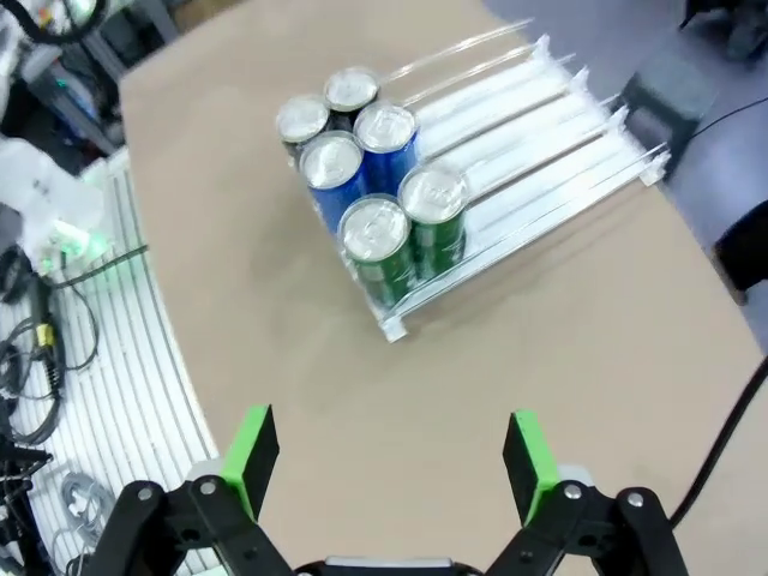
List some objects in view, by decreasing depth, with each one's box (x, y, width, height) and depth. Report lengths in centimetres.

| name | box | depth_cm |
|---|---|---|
| dark gray stool | [619, 54, 96, 124] | 100.4 |
| black can | [324, 67, 55, 65] | 37.8 |
| black can | [276, 95, 54, 73] | 37.6 |
| blue can | [354, 101, 64, 95] | 33.8 |
| blue can | [299, 131, 68, 103] | 33.6 |
| green can | [398, 164, 71, 116] | 31.8 |
| green can | [338, 194, 80, 114] | 31.5 |

